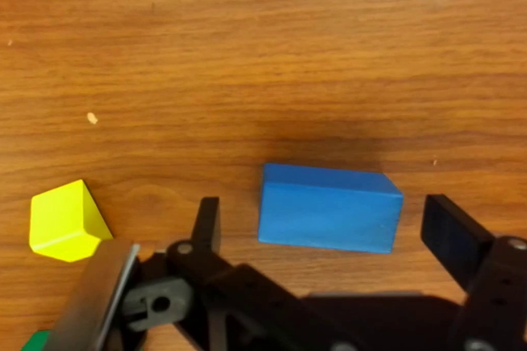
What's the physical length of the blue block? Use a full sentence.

The longest visible dimension of the blue block is 2.4 inches.

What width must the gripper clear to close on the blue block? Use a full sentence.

The span of the blue block from edge to edge is 1.5 inches.

